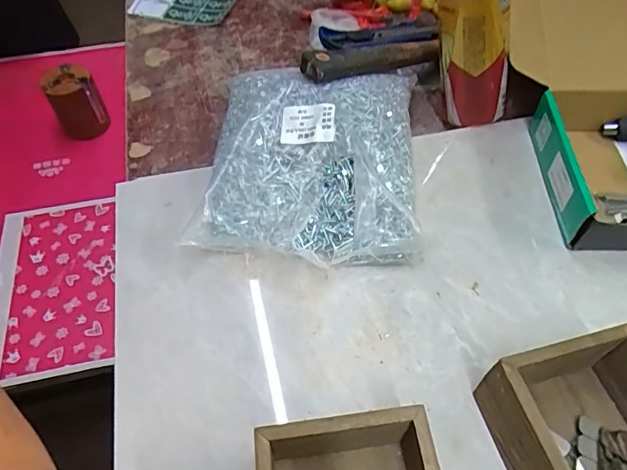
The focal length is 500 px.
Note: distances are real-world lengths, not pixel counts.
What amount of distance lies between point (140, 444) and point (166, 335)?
0.273 feet

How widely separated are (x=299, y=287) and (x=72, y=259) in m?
0.488

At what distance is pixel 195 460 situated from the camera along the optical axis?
0.336m

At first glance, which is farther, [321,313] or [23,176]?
[23,176]

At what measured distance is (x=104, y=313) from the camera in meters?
0.687

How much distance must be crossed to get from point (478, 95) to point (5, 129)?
0.807 m

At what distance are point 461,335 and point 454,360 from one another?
2.2 cm

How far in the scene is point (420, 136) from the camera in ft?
1.717

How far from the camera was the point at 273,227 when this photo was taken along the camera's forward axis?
43.6cm

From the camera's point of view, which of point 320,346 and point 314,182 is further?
point 314,182

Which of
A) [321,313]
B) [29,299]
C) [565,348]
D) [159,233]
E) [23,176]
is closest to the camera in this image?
[565,348]

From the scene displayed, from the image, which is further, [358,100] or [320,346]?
[358,100]

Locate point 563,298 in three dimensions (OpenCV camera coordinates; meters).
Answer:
(0.207, 0.052, 0.413)

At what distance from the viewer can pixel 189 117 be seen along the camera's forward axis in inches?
22.09

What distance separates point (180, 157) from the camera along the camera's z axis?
526 mm

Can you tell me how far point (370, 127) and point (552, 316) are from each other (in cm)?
22.5

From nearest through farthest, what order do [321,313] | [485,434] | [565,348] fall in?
[565,348], [485,434], [321,313]

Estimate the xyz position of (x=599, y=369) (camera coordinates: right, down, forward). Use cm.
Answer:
(20.6, 9.7, 36.1)

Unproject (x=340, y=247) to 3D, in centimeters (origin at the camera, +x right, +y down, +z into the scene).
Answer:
(2.3, 1.1, 42.6)

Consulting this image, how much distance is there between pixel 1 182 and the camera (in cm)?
87.8

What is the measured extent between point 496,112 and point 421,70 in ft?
0.389

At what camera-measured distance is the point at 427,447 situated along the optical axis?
0.281m

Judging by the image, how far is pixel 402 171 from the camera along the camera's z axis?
1.492 ft
